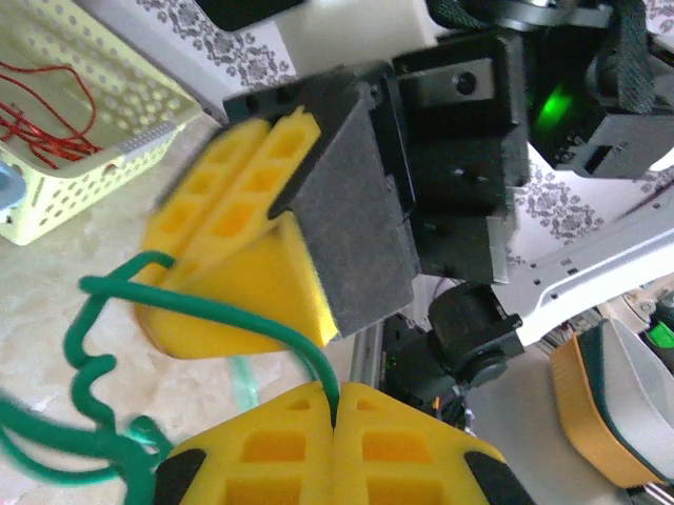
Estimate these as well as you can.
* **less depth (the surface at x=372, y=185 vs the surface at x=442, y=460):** the surface at x=442, y=460
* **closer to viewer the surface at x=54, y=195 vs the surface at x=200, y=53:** the surface at x=54, y=195
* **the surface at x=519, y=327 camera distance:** 36.0 cm
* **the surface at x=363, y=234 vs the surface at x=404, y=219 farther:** the surface at x=404, y=219
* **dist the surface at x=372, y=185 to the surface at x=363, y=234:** 1.2 cm
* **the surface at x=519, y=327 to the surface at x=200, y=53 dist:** 56.4 cm
